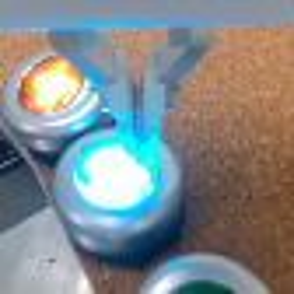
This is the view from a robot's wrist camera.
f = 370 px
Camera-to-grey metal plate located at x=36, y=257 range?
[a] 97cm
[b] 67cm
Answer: [b]
